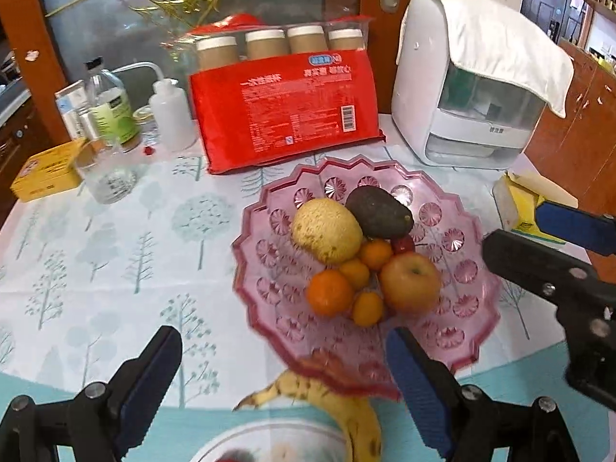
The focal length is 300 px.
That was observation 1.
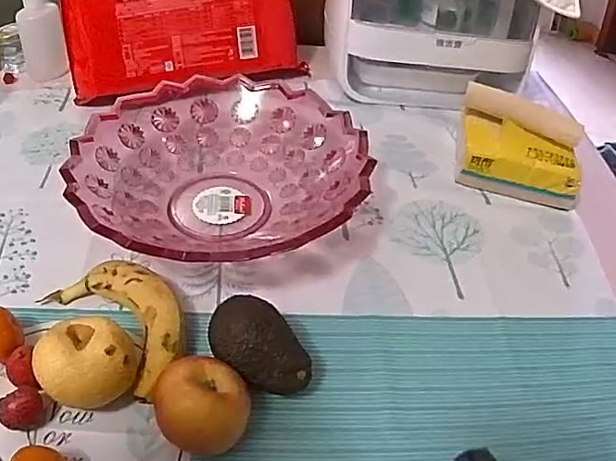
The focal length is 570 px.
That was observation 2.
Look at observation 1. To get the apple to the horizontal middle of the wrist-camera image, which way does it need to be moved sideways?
left
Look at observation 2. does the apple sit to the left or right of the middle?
left
